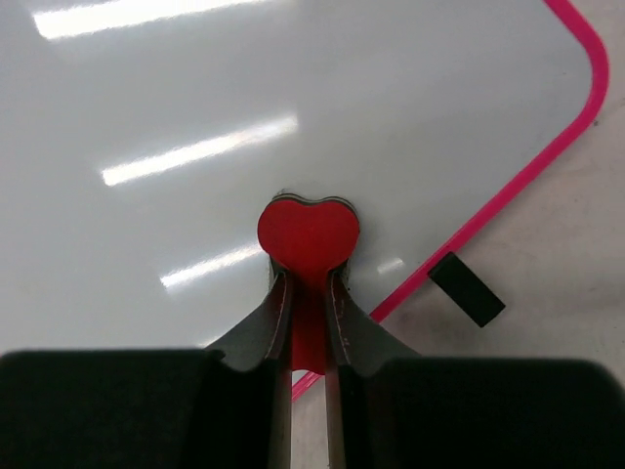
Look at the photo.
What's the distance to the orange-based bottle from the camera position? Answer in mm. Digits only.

not in this picture

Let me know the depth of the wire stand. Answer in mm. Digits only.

not in frame

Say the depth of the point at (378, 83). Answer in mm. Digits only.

152

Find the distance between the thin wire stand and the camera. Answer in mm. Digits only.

not in the image

